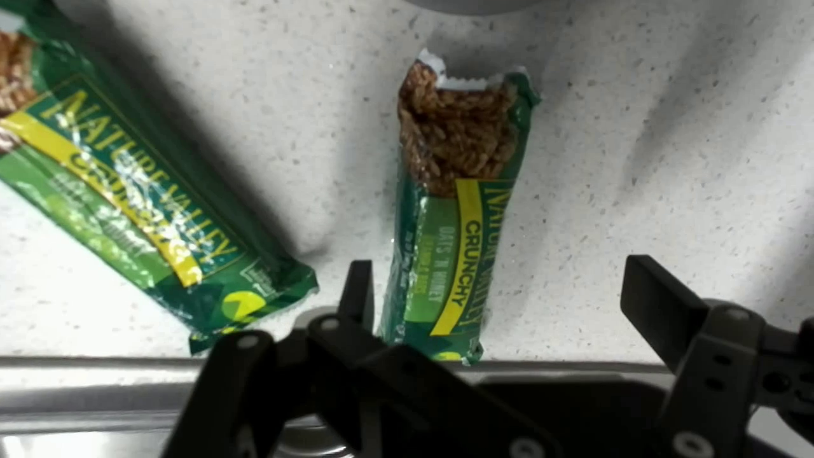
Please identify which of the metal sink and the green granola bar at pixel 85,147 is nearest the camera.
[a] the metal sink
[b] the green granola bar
[b]

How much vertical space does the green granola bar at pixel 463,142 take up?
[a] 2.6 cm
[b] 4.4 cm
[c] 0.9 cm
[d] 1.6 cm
[a]

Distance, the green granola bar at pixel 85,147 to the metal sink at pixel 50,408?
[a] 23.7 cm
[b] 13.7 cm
[b]

